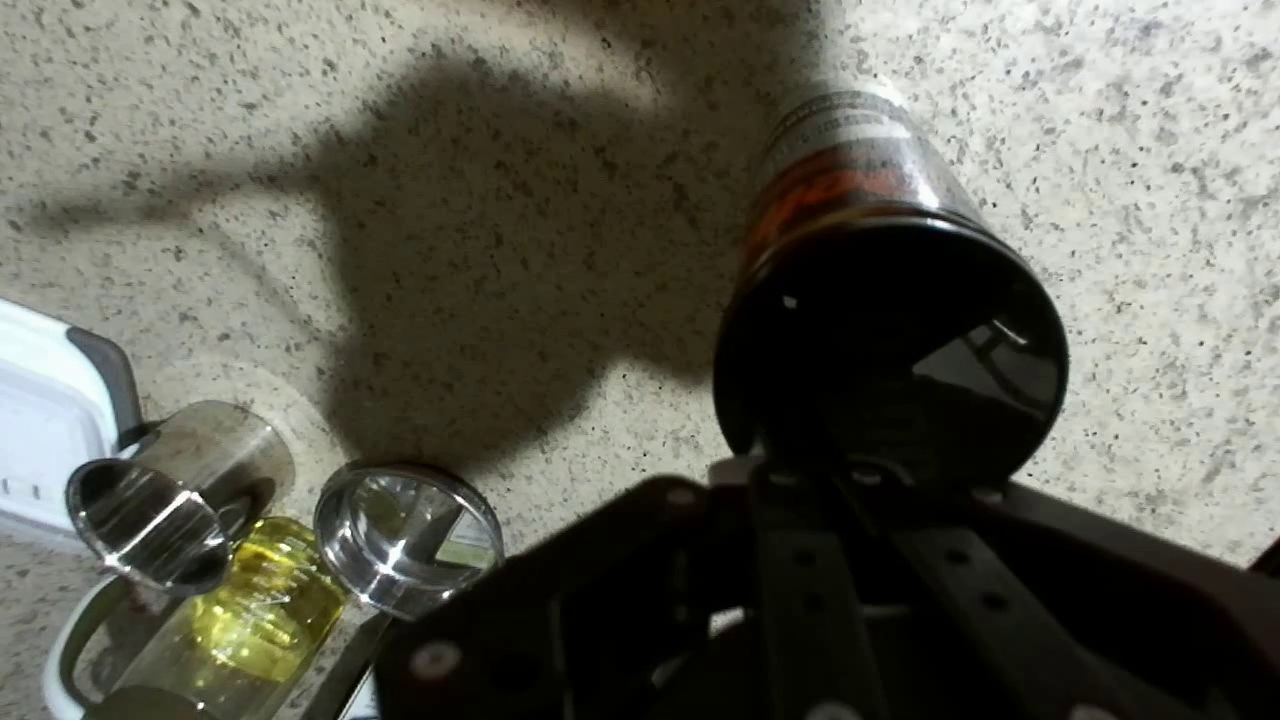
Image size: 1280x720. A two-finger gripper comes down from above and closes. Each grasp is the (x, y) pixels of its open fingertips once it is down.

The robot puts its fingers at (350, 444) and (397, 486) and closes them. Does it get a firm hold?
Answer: Yes

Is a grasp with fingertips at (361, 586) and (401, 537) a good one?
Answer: No

